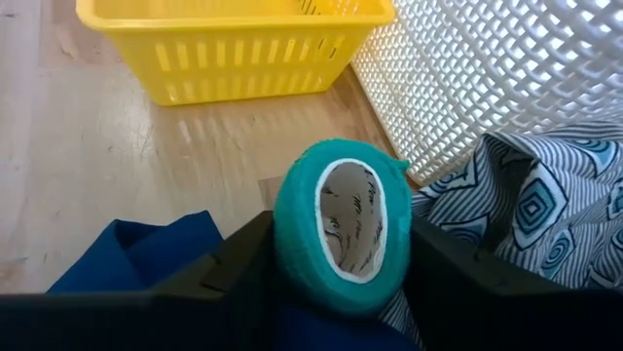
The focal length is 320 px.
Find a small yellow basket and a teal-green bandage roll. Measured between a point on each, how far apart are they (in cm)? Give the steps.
Small yellow basket: at (210, 50), depth ≈ 12.3 cm
Teal-green bandage roll: at (343, 205), depth ≈ 10.5 cm
Offset across the image ≈ 7.6 cm
Depth offset = 12.3 - 10.5 = 1.8 cm
Straight-line distance = √(offset across the image² + depth offset²) = √(7.6² + 1.8²) = 7.8 cm
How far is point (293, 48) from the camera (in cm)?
13.5
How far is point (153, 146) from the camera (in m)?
0.14
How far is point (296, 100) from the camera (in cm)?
17.2
